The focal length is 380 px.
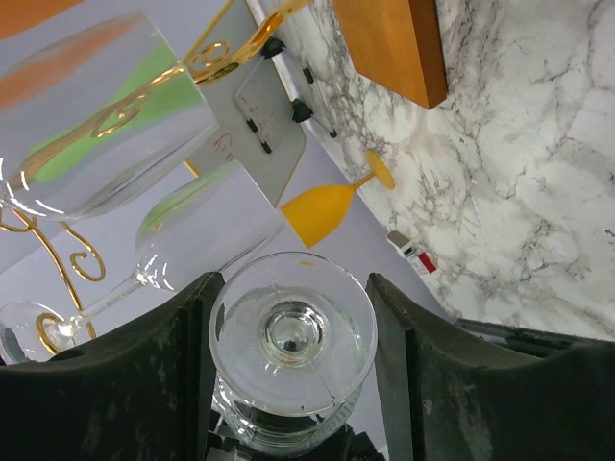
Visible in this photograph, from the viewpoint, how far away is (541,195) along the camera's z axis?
278 mm

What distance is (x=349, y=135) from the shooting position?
633 millimetres

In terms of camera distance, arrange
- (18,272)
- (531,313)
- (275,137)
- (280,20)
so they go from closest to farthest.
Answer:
(280,20) → (531,313) → (275,137) → (18,272)

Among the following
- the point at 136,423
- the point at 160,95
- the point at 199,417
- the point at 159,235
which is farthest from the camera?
the point at 159,235

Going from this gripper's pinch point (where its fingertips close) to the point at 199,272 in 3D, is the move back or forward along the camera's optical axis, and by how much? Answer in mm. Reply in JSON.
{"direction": "forward", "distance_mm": 92}

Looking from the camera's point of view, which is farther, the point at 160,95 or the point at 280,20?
the point at 280,20

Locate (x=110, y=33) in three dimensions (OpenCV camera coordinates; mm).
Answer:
(-73, -73, 136)

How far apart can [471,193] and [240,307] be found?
31.7 cm

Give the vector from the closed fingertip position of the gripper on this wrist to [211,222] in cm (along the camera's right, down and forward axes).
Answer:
(-5.5, -2.6, 8.3)

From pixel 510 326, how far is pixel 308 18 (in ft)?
1.582

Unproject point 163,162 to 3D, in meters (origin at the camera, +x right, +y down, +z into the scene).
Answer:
(-0.062, -0.030, 0.159)

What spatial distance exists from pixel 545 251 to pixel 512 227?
3.5cm

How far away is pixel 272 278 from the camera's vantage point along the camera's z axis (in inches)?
5.16

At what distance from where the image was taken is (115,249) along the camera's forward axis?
94.7 centimetres

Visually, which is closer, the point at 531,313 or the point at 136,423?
the point at 136,423

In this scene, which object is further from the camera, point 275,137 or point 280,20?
point 275,137

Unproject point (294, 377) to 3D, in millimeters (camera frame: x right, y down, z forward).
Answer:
(-5, 45, 118)

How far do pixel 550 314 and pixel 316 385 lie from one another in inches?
14.29

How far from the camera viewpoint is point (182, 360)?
0.094 metres

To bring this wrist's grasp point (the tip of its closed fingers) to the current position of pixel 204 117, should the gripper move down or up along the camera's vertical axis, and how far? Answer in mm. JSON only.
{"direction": "up", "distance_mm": 68}

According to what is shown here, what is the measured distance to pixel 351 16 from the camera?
32.3 cm

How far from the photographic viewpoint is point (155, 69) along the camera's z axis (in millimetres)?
140

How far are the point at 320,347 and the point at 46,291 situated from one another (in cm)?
105.8

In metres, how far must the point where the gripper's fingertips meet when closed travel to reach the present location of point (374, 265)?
0.741

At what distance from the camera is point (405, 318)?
0.310 ft

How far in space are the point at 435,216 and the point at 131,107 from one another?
43.5 centimetres

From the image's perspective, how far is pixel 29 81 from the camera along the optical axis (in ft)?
0.426
